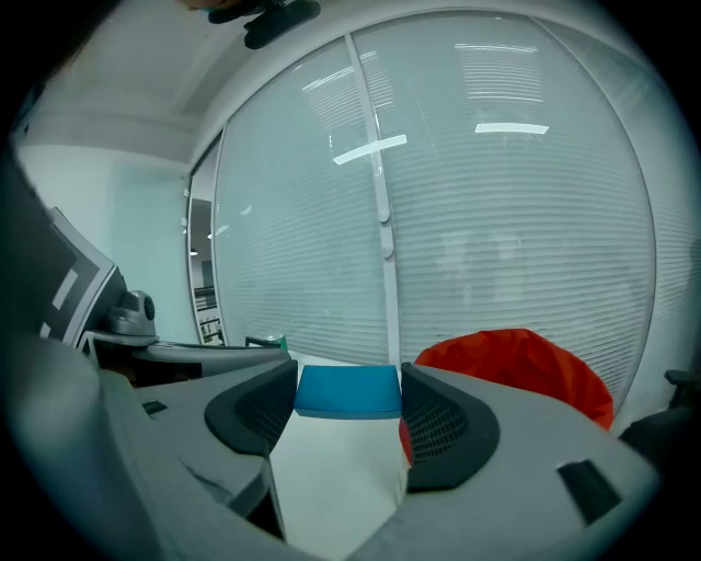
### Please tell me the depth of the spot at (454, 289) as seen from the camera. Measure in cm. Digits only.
37.5

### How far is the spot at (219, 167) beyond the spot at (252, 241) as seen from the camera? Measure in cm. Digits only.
14.7

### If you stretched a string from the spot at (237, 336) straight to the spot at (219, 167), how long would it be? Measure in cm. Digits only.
114.6

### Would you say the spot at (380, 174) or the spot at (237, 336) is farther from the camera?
spot at (237, 336)

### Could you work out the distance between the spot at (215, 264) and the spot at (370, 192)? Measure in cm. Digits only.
102.0

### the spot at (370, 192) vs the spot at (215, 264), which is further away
spot at (215, 264)

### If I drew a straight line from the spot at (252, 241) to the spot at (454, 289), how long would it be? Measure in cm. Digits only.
80.1

